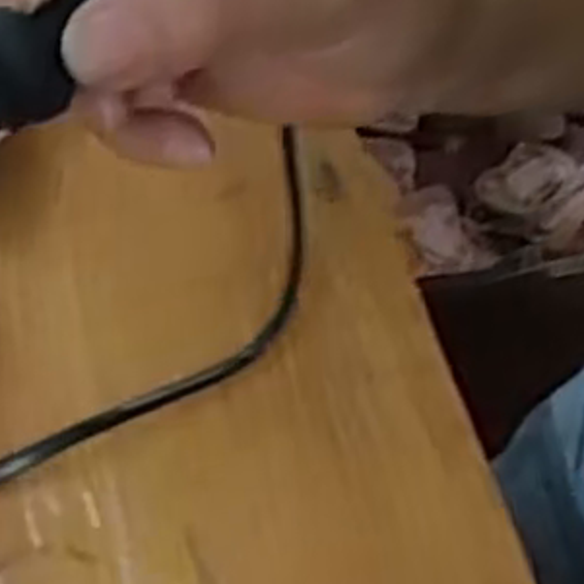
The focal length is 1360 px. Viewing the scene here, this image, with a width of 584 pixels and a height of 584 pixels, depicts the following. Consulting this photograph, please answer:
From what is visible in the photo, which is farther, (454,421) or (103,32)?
(454,421)

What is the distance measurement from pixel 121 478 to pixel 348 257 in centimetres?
8.9

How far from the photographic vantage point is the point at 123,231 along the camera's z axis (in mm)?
393

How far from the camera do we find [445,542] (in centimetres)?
36.6

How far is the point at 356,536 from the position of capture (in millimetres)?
364

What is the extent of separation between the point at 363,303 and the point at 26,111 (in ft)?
0.50

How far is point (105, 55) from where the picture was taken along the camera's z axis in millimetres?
248

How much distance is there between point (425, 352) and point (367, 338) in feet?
0.05

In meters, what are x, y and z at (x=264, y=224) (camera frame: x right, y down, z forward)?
(-0.008, -0.020, 0.401)

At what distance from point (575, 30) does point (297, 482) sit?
13.9 centimetres

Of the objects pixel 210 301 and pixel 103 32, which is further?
pixel 210 301

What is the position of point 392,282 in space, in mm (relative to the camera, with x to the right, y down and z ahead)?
(28, -3, 388)

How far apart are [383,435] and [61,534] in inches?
3.54

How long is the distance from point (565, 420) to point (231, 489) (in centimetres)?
20.0

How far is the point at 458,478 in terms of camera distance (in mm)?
371

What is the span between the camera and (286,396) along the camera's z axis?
37.5 centimetres

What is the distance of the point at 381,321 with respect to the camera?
0.38 meters

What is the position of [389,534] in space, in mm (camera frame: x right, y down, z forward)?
(25, 63, 365)

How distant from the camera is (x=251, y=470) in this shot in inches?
14.45

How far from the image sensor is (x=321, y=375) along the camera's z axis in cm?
37.8
